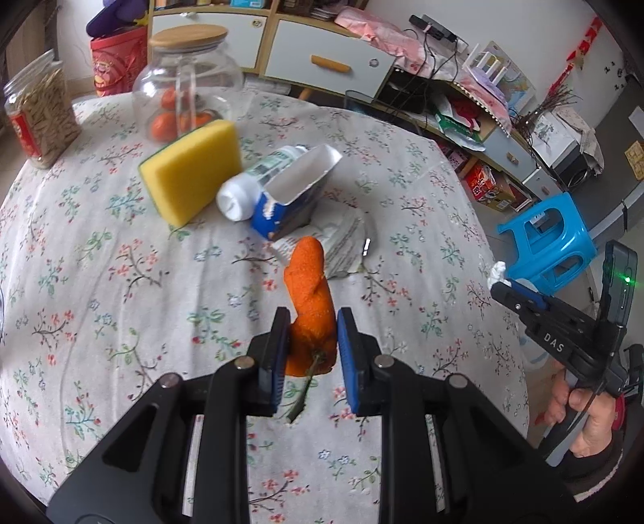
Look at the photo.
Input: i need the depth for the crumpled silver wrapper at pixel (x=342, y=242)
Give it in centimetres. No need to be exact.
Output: approx. 22 cm
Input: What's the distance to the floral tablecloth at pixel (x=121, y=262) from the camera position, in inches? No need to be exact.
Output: approx. 6 in
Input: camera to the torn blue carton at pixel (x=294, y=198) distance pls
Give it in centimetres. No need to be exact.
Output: approx. 18 cm
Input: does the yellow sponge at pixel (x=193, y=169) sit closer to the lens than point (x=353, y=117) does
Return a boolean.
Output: true
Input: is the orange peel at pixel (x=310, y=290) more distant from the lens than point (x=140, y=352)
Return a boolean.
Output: false
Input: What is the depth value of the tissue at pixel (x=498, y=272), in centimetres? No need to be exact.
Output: approx. 20 cm
